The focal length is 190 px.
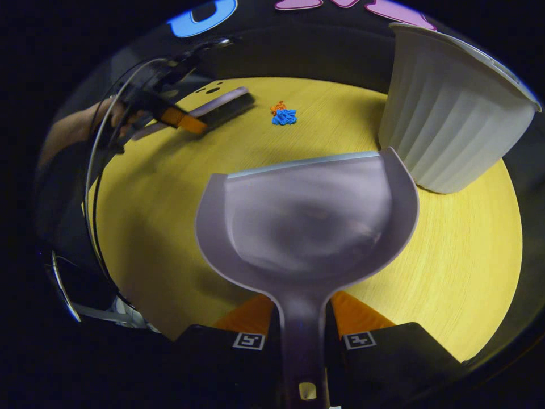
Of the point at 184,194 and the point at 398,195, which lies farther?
the point at 184,194

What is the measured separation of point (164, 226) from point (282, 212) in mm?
190

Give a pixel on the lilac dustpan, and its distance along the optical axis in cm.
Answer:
(307, 225), 16.7 cm

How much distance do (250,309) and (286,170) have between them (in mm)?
149

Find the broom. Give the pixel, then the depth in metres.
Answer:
[222,105], 0.305 metres

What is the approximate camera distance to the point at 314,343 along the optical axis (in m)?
0.07

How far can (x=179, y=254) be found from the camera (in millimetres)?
213

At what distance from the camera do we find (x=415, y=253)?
0.15 meters

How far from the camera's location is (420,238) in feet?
0.51

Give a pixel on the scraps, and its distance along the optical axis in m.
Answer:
[283, 114], 0.295 m

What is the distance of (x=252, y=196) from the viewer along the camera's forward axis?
0.631 ft

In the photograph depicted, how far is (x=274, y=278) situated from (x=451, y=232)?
230 millimetres

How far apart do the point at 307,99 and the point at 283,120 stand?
0.414 ft

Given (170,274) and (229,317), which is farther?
(170,274)

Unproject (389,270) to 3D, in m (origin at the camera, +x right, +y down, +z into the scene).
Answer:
(0.120, 0.080, 0.150)

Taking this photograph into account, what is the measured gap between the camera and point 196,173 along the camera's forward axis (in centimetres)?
28.2

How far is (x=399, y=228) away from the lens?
120 mm

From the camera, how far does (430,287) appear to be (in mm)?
123

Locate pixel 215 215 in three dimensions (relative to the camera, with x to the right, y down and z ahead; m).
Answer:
(-0.060, 0.012, 0.183)

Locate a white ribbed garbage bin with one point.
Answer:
(446, 113)

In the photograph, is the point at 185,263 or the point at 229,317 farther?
the point at 185,263
